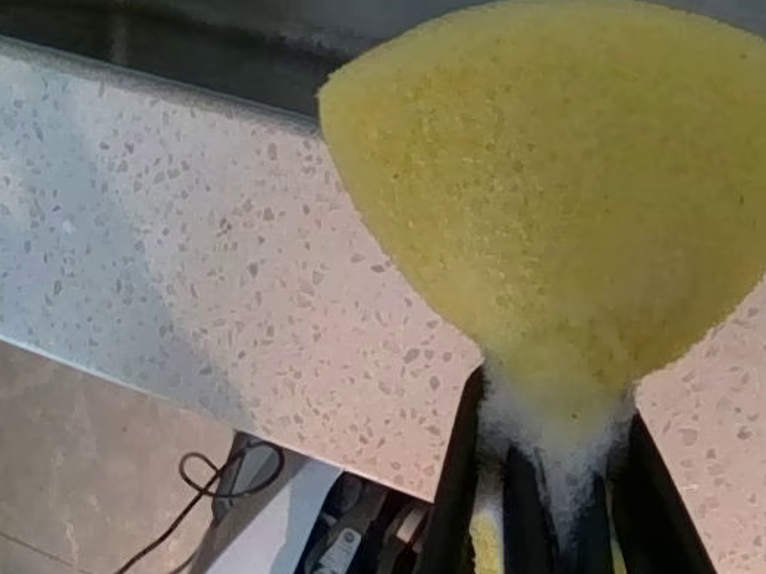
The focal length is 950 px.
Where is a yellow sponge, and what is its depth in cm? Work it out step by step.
Pixel: (577, 140)
Opposite edges: (419, 293), (725, 25)
Span in the image = √((725 − 419)² + (293 − 25)²) = 407 px
Actual span ≈ 4.2 cm
Depth = focal length × actual span / span in the image = 950 × 4.2 / 407 = 9.8 cm
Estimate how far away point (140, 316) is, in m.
0.320
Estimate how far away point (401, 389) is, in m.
0.295
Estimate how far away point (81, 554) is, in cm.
156.5
